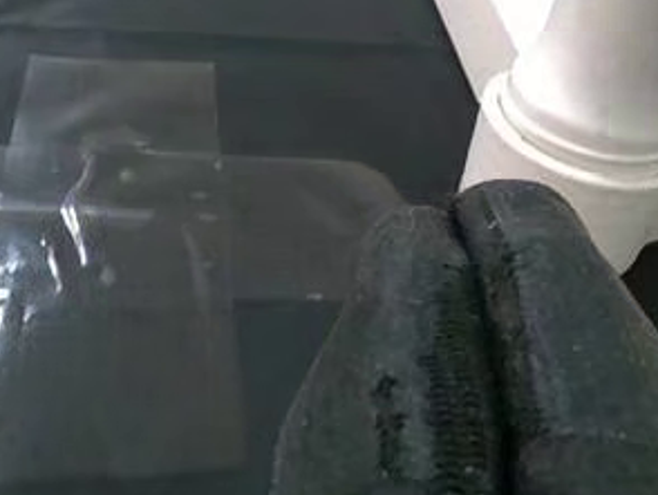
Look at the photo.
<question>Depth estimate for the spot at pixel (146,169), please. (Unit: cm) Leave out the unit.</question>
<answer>27.3</answer>
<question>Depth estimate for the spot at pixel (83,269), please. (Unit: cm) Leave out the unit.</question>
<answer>24.3</answer>
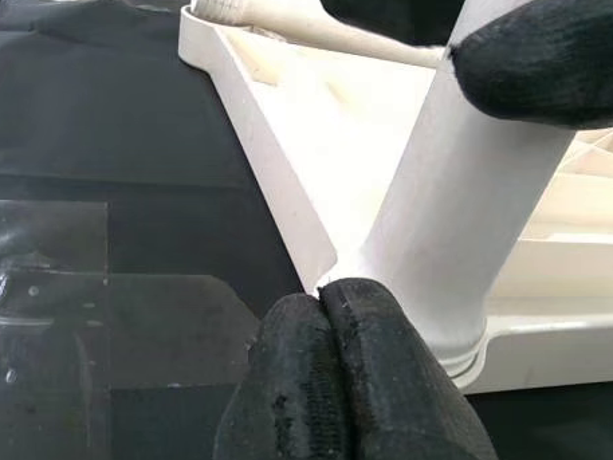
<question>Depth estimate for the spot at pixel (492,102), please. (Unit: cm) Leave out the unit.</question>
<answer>8.7</answer>
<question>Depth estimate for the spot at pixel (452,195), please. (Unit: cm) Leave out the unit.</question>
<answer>13.7</answer>
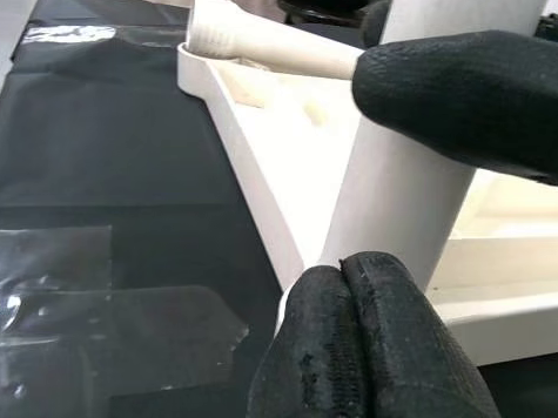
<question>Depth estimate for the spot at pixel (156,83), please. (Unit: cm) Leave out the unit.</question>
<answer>44.8</answer>
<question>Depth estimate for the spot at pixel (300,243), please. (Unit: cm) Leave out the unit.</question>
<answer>21.9</answer>
